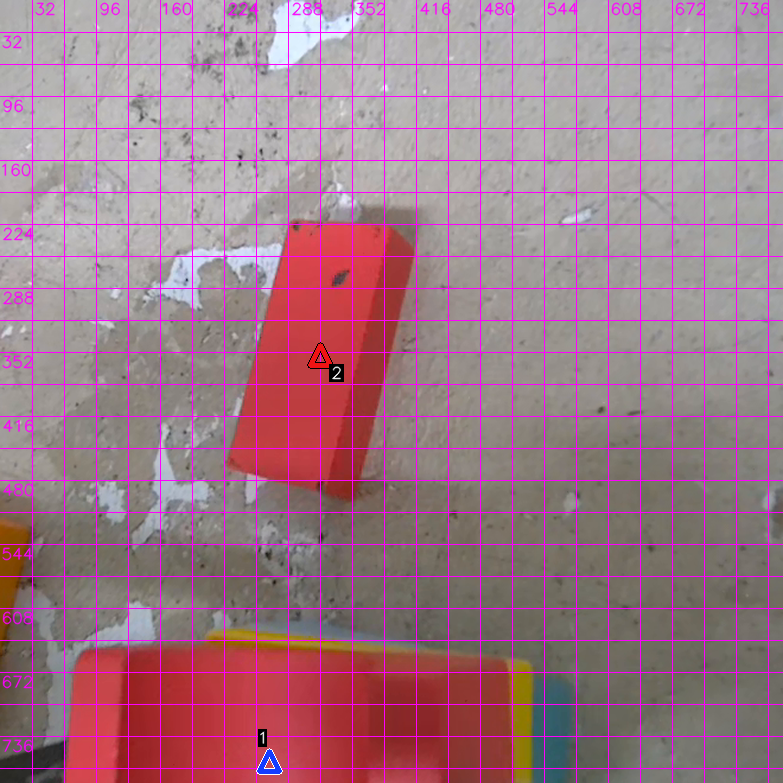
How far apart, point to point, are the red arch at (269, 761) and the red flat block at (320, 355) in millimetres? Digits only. 89
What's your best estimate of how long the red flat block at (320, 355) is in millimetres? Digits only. 59
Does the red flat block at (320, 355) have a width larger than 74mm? no
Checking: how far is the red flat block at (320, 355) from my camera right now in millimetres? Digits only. 184
